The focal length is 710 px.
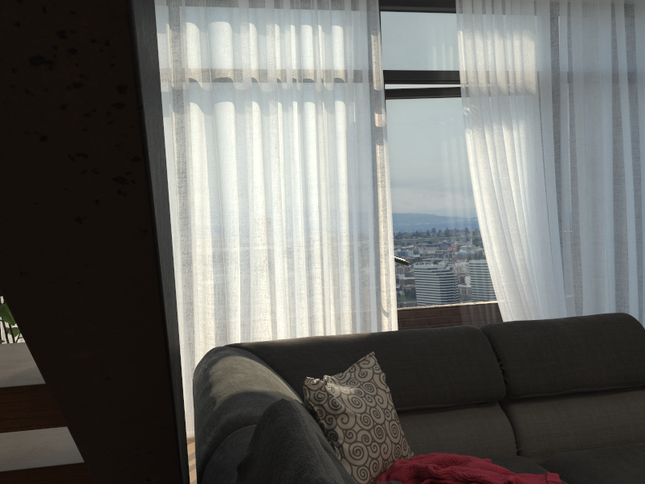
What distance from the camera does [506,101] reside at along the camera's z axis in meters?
4.17

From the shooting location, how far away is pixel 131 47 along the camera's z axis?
1.01 ft

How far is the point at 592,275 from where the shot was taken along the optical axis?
4.43 m

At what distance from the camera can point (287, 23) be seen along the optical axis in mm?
3962

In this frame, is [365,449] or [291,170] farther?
[291,170]

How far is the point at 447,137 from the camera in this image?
15.1 ft

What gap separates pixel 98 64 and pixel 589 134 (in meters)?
4.45

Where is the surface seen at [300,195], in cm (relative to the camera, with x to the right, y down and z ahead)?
(-13, -27, 414)

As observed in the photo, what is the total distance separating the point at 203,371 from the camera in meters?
2.32

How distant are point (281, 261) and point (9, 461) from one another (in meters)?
2.92

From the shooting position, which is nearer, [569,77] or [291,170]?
[291,170]

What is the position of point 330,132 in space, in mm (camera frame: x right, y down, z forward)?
(46, -619, 4018)

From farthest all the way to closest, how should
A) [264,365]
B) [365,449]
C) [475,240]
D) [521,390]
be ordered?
[475,240]
[521,390]
[264,365]
[365,449]

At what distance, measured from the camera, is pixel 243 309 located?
3957 mm

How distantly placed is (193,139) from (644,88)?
9.17 feet

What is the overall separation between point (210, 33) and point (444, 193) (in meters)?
1.76

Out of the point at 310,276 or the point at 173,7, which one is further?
the point at 310,276

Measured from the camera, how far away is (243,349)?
2.50 m

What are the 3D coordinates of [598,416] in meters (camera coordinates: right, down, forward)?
(0.98, 0.62, 2.51)

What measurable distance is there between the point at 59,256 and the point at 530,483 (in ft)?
5.93

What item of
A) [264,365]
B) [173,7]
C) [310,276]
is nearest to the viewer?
[264,365]

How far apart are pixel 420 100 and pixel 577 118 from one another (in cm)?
98

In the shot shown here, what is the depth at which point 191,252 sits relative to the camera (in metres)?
3.92
